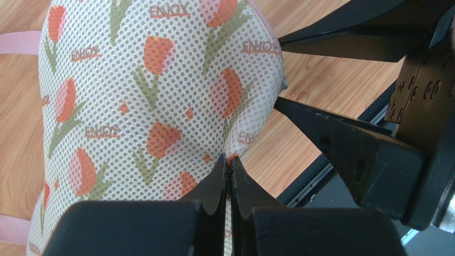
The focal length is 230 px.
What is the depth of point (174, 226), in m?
0.032
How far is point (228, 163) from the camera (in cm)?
12.9
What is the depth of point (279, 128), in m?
0.221
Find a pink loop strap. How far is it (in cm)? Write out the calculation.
Position in the image: (19, 43)
Edge pixels: (20, 32), (20, 53)
Apparent size = 53 - 32 = 21 px
Real size ≈ 1.6 cm
Depth = focal length · real size / apparent size = 230 · 1.6 / 21 = 17.5 cm
